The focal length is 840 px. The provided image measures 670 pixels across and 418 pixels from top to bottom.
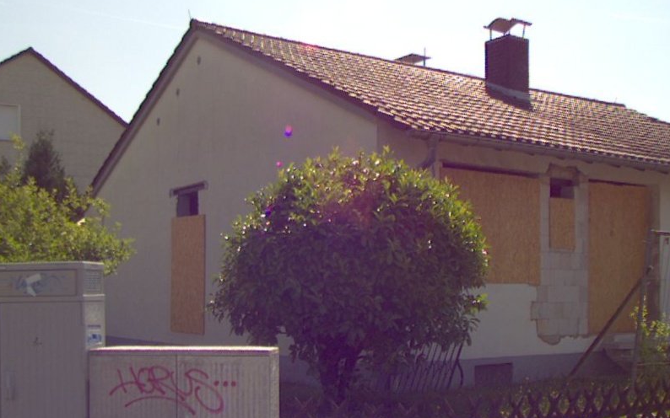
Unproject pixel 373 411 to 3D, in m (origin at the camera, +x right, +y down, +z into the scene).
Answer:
(0.41, 2.09, 8.92)

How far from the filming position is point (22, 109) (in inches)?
1200

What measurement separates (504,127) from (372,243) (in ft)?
15.8

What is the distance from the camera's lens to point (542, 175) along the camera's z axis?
13244 mm

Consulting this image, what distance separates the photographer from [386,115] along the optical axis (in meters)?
10.9

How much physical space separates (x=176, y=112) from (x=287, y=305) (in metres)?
8.73

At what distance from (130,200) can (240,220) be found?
9.47 metres

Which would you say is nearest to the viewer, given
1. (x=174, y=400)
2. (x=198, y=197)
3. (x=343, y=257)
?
(x=174, y=400)

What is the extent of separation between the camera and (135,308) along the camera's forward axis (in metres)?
16.9

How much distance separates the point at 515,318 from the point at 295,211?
5597 mm

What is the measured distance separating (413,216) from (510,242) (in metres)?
4.93

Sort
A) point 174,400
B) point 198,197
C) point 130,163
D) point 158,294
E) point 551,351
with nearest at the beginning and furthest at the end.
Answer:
point 174,400
point 551,351
point 198,197
point 158,294
point 130,163

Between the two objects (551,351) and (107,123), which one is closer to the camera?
(551,351)

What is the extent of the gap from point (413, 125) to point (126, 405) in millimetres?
6560

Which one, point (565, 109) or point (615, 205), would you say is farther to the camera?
point (565, 109)

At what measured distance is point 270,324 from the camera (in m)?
9.18

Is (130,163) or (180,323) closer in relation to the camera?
(180,323)

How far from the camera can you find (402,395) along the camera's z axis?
9.94 metres

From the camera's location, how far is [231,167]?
1407 cm

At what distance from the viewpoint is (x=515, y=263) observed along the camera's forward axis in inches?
501

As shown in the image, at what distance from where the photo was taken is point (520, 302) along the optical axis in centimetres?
1276

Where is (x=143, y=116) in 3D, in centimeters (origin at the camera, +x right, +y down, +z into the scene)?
(-385, -179, 1675)

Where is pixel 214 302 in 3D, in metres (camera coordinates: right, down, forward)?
(-1.27, 0.95, 8.70)
